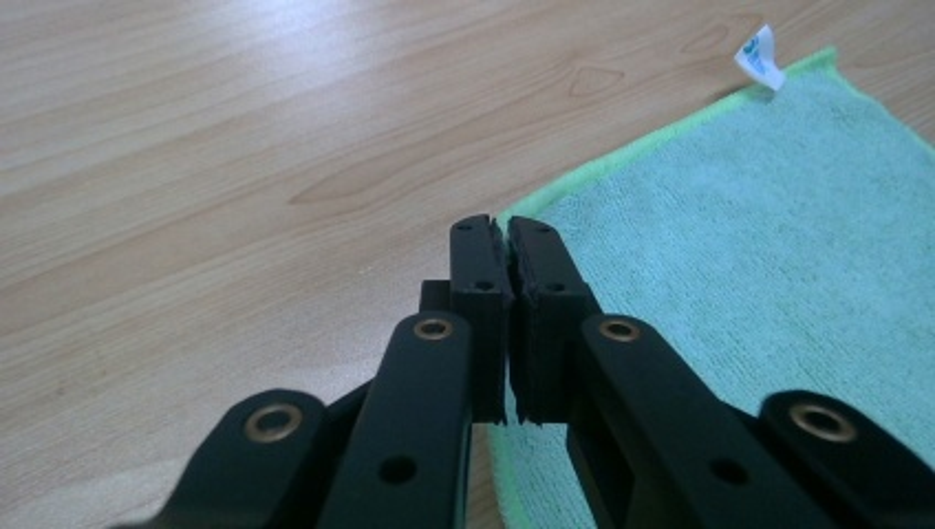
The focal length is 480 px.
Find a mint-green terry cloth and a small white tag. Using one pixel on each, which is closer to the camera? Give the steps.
Mint-green terry cloth: at (744, 225), depth ≈ 18.5 cm
Small white tag: at (755, 60), depth ≈ 21.7 cm
Comparison: 18.5 < 21.7
Closer: mint-green terry cloth
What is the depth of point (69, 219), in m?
0.158
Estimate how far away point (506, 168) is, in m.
0.186
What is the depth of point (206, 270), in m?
0.154
